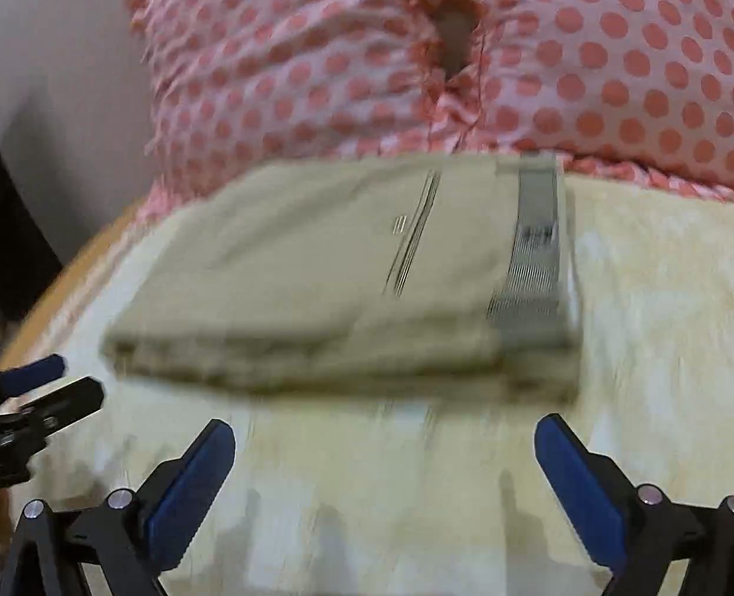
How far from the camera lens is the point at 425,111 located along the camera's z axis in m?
0.36

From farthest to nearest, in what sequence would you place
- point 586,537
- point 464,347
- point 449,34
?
point 449,34, point 464,347, point 586,537

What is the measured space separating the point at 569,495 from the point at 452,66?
1.564ft

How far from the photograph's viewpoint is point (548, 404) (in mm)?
144

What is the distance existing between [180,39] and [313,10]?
0.21 metres

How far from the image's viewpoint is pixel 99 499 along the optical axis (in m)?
0.15

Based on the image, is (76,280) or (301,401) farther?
(76,280)

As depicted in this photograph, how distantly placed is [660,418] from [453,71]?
1.448 feet

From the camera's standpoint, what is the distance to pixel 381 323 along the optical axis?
17.2cm

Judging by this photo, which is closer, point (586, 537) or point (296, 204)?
point (586, 537)

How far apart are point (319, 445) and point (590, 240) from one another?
0.713 ft

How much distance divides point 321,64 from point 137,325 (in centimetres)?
33.1

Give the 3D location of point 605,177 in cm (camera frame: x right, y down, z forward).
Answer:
(22.7, -12.1, 28.2)

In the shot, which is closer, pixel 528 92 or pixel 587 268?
pixel 587 268

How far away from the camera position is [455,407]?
157 mm

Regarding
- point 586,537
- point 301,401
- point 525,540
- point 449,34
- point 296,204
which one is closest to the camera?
point 586,537

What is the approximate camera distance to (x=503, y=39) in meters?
0.29

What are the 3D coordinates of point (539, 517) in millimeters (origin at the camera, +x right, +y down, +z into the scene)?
(65, 83, 108)

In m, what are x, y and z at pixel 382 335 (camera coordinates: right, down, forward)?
(0.007, 0.017, 0.169)

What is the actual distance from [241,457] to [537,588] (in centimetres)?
14.5

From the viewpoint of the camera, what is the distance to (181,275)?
0.834 feet

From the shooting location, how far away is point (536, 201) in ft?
0.74

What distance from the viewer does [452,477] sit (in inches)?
5.21
